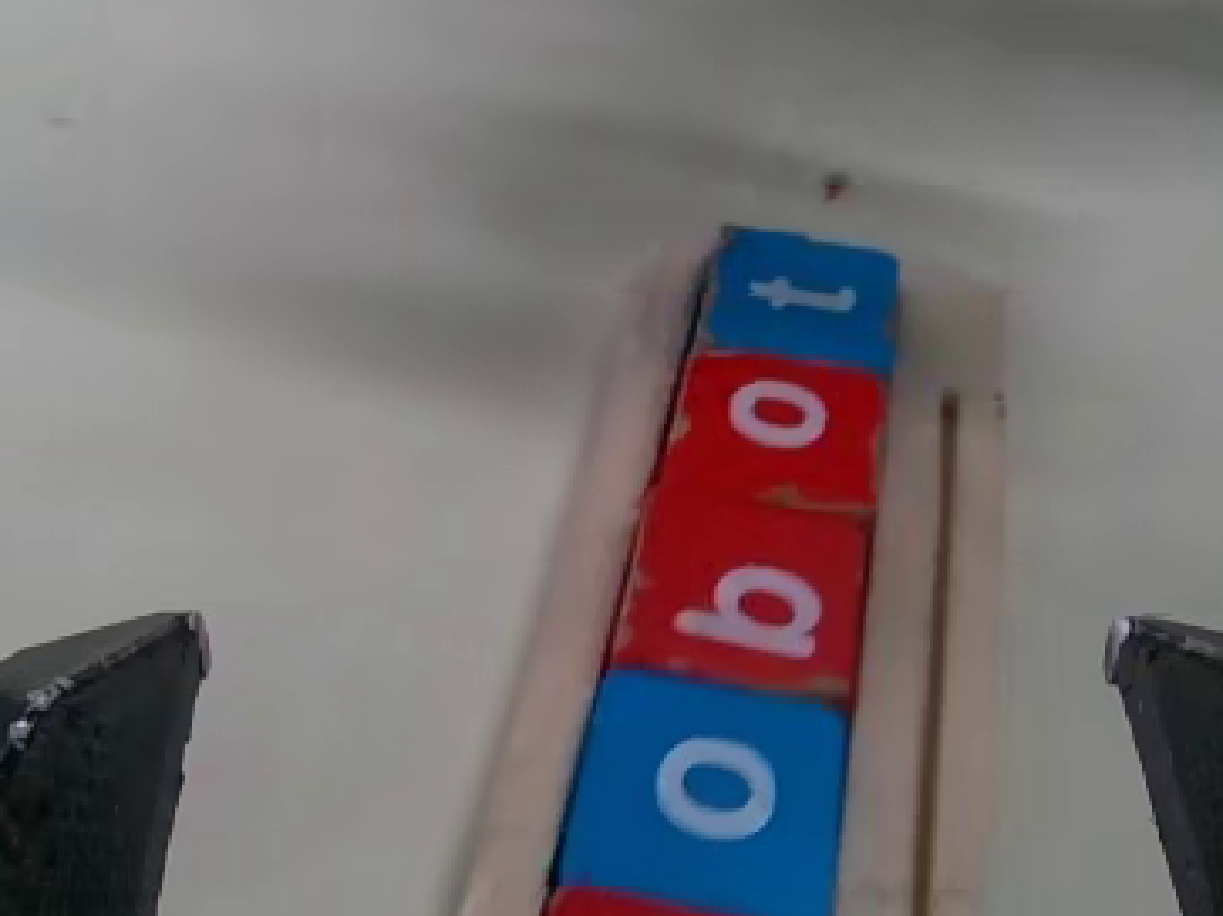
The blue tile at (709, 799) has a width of 3.1 cm.
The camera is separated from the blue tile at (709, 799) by 15.5 cm.
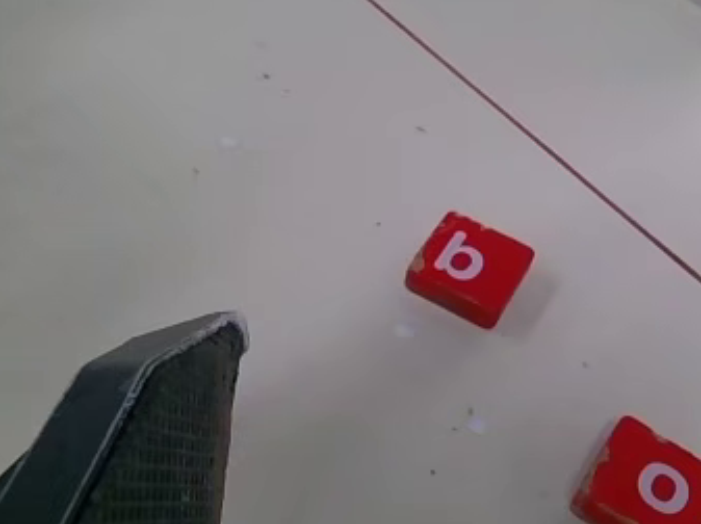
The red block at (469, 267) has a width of 3.0 cm.
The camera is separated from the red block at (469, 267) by 24.4 cm.
